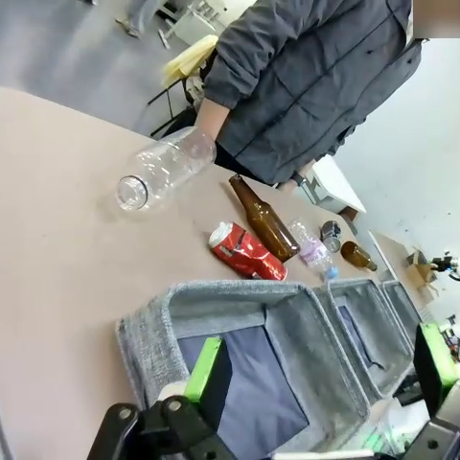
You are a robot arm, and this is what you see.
**Question:** For the red can at 233,244 to end up at the dark can at 332,230, does it shift right or left?
**Answer:** Right.

**Question:** Which 3D move takes the brown bottle at 271,232 to the dark can at 332,230, stated as camera left/right, up/down and forward/back distances?
**Answer:** Right 0.157 m, up 0.020 m and forward 0.316 m.

**Question:** Is the brown bottle more than 0.03 m in width?
**Answer:** Yes.

